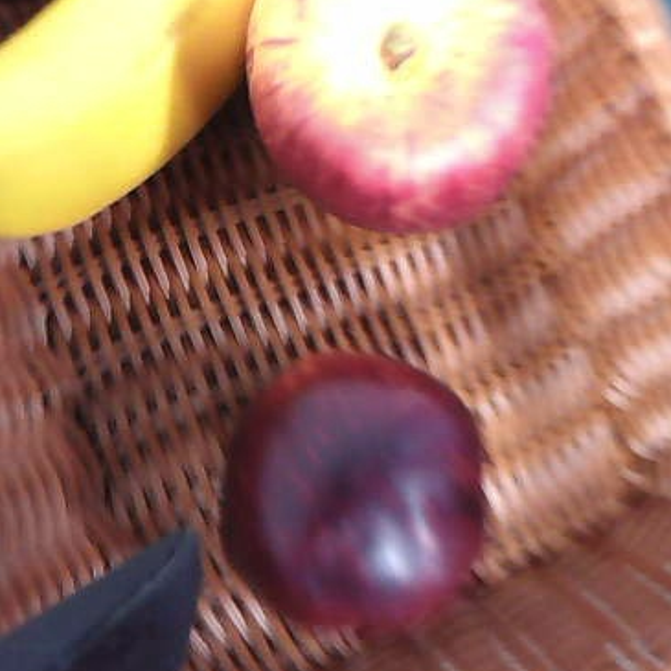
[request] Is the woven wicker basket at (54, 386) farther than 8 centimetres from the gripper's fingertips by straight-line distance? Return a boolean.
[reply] True
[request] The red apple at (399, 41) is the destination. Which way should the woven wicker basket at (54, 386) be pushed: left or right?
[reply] Right
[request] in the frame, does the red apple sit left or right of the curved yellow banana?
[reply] Right
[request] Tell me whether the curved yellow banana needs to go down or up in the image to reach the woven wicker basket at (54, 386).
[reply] Down
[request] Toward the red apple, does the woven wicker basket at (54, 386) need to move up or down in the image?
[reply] Up
